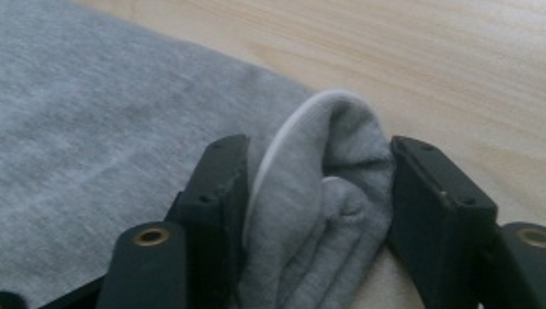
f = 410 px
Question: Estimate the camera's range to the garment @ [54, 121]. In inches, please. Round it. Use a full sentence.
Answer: Seen from the camera, the garment @ [54, 121] lies at a depth of 5 inches.

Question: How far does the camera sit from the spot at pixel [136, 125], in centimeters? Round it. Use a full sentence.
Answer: Seen from the camera, the spot at pixel [136, 125] lies at a depth of 12 centimeters.

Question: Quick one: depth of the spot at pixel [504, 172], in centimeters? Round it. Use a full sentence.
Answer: From the lens, the spot at pixel [504, 172] is about 11 centimeters away.

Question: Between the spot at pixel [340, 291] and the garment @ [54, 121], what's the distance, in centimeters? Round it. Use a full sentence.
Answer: In the real scene, the spot at pixel [340, 291] and the garment @ [54, 121] are separated by 9 centimeters, point to point.

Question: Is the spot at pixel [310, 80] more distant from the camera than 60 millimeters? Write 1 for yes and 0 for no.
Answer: 1

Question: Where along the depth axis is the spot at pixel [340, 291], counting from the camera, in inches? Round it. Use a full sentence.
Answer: From the viewpoint of this photo, the spot at pixel [340, 291] is 3 inches away.

